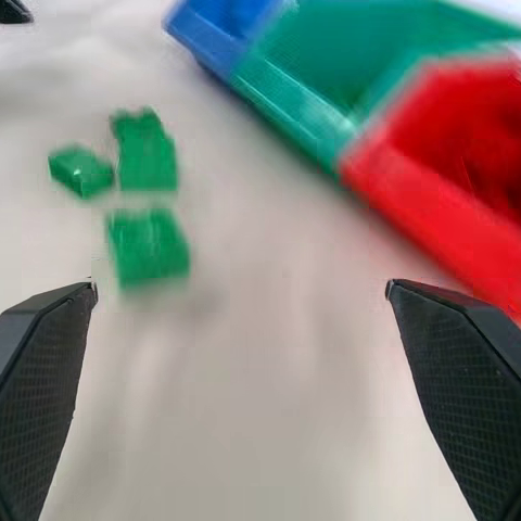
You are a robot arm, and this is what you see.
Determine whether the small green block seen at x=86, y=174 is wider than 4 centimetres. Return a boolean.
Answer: false
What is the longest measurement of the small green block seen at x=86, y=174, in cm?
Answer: 3.8 centimetres
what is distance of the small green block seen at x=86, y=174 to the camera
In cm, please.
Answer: 23.0 centimetres
